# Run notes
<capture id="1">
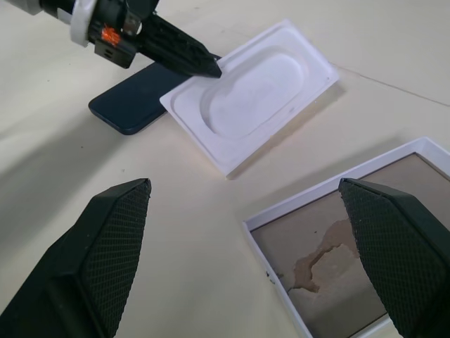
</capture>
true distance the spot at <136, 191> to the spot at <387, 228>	7.4 cm
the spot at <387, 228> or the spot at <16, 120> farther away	The spot at <16, 120>
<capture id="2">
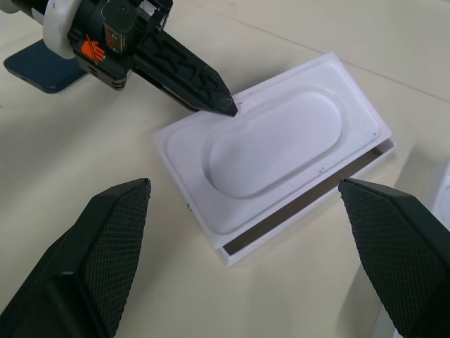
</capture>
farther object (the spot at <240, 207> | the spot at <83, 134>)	The spot at <83, 134>
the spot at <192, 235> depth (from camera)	18.3 cm
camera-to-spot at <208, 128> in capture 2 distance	19.1 cm
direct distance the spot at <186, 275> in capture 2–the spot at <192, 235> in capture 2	2.5 cm
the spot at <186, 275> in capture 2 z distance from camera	17.5 cm
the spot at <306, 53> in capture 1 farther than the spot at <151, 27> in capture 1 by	5.7 cm
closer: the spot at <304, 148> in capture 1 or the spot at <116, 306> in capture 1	The spot at <116, 306> in capture 1
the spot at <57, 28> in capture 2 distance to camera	14.0 cm
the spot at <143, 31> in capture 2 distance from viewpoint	15.5 cm
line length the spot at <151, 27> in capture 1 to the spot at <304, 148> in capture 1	15.8 cm
